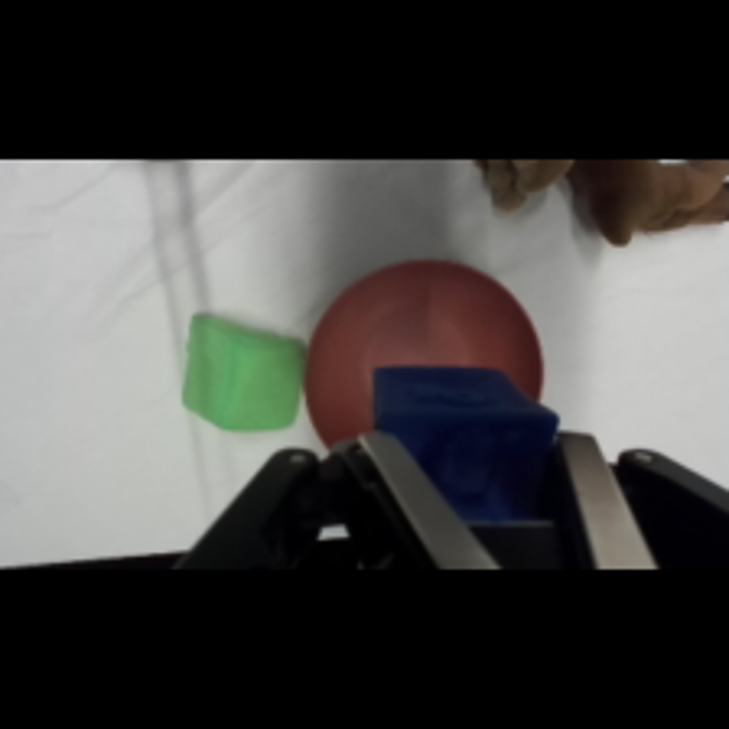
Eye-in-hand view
1. Find the distance between the small solid deep-blue cube near x=463, y=437 and the camera. Report lengths in cm. Answer in JSON.
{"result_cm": 11.8}
2. Work out how far the white table near x=99, y=294 is from the camera's viewpoint. Report lengths in cm. Answer in JSON.
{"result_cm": 32.8}
3. How far is the small green block near x=242, y=372 from me, looking through this camera? Report lengths in cm. Answer in JSON.
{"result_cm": 30.0}
